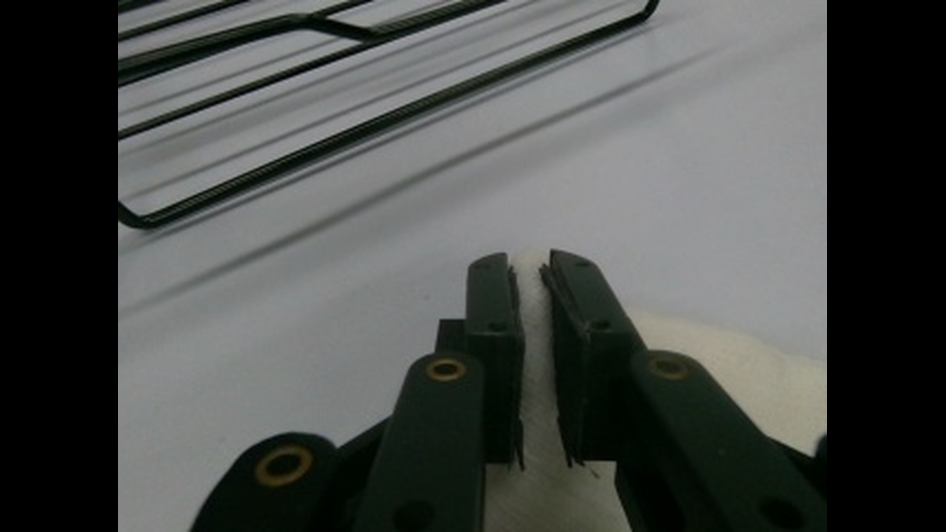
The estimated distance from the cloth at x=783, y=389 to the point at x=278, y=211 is 141mm.
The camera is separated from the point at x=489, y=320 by 79mm.
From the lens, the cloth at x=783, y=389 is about 104mm away.
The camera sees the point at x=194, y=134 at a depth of 160mm.
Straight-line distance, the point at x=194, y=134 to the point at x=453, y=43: 97mm.
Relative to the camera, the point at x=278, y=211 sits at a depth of 147mm.
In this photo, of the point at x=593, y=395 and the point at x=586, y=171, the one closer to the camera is the point at x=593, y=395.
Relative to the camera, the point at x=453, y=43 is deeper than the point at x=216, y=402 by 63mm.
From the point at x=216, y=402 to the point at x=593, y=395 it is 96mm.
